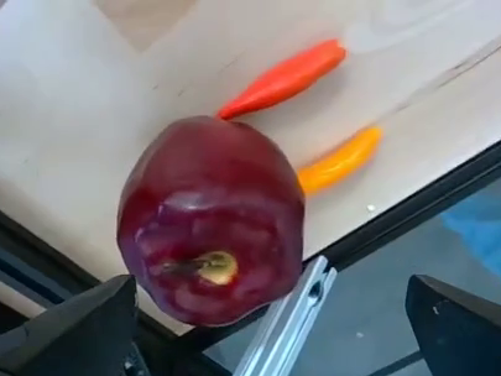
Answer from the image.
Sweeping a ruler's edge bottom-to-top across the picture, which object does it meet first, the red fruit at pixel x=210, y=203 or the orange pepper at pixel x=296, y=73? the red fruit
Turning the picture a quarter turn counterclockwise, is the orange pepper at pixel x=296, y=73 then below or above the red fruit at pixel x=210, y=203? above
From the viewpoint of someone looking back toward the camera, is the orange pepper at pixel x=296, y=73 left of the red fruit at pixel x=210, y=203? yes
If you pan a magnifier upward starting at the photo's bottom edge, which of the orange pepper at pixel x=296, y=73 or the red fruit at pixel x=210, y=203 does it pass over first? the red fruit
